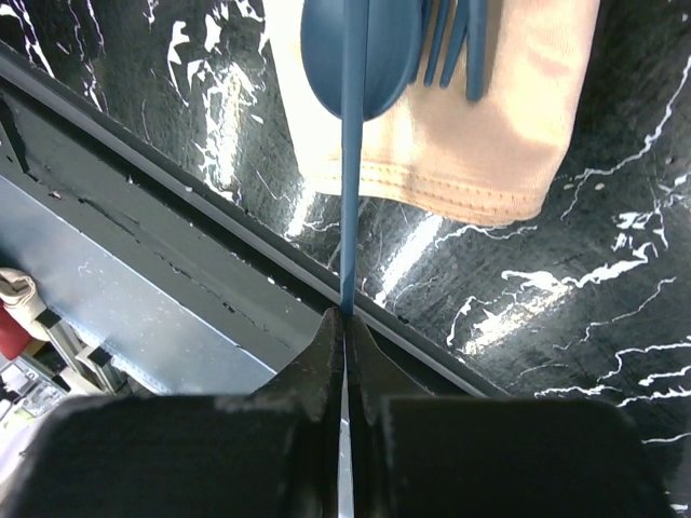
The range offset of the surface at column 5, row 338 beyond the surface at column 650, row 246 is 0.549m.
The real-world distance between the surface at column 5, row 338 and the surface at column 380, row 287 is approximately 0.750m.
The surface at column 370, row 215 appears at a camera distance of 0.187m.
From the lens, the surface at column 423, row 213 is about 0.172m away.
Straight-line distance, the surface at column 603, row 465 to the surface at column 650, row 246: 0.133m.
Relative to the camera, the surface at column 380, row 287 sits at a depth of 0.220m.
